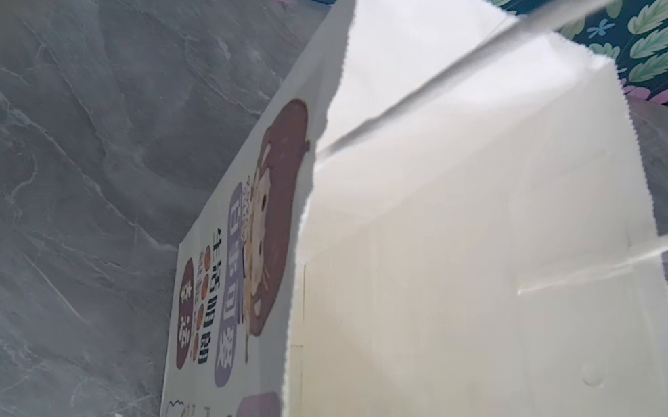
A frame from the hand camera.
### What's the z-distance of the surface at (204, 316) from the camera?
Approximately 0.202 metres.

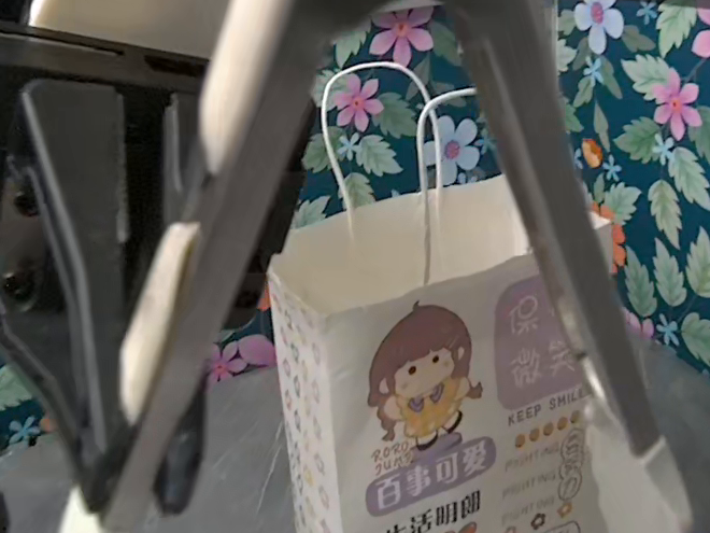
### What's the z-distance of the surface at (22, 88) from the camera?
Approximately 0.156 metres.

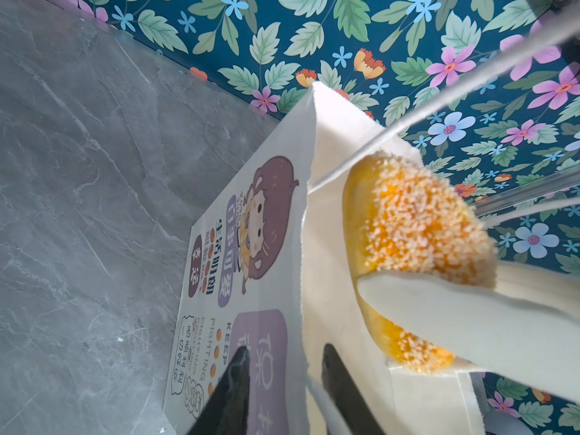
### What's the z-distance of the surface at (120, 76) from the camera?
Approximately 0.369 metres.

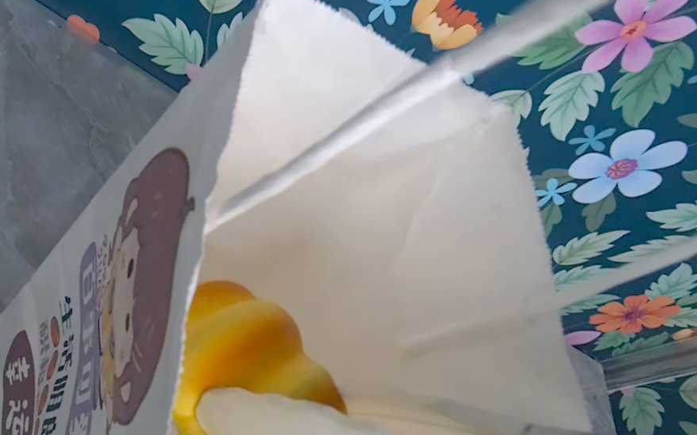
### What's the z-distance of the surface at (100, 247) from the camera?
Approximately 0.140 metres.

